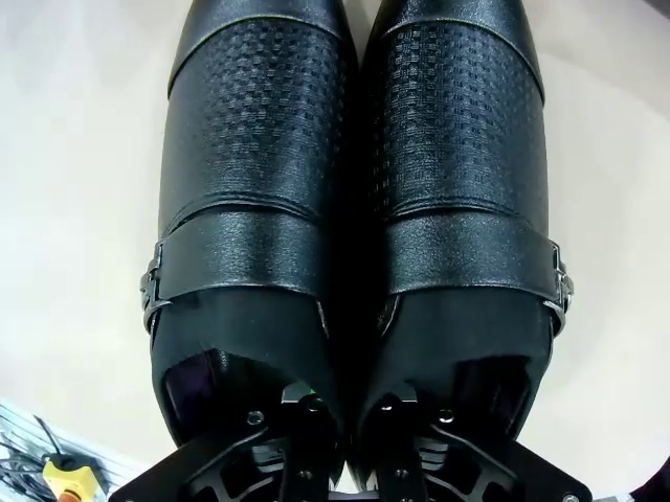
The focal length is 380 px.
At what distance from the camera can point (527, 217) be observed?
0.110 m

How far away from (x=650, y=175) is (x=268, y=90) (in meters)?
0.221

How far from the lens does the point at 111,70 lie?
16.0 cm

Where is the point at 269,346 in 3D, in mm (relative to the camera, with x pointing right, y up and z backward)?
(-17, -23, -96)

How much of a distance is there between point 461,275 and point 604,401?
22.4 centimetres

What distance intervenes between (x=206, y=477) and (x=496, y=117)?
13.6cm

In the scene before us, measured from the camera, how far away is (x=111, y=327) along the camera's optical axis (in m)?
0.199

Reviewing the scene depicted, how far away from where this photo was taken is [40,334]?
203 millimetres

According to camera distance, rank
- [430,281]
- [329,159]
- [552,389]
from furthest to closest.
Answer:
1. [552,389]
2. [329,159]
3. [430,281]

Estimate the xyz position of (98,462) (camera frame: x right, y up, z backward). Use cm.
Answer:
(-34.2, -29.4, -41.3)

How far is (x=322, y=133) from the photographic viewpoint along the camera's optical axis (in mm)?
117

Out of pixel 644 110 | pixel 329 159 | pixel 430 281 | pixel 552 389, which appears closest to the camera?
pixel 430 281

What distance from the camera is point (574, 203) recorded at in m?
0.176

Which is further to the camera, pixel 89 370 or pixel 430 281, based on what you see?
pixel 89 370

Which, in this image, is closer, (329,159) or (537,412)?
(329,159)

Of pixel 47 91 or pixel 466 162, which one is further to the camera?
pixel 47 91

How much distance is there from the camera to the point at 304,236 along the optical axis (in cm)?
10.8

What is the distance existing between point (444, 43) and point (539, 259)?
0.078 metres

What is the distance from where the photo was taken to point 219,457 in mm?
86

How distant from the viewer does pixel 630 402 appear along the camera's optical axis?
215 mm

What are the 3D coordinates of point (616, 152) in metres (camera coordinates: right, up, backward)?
(0.159, 0.060, -0.167)

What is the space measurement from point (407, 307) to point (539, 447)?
0.708 feet
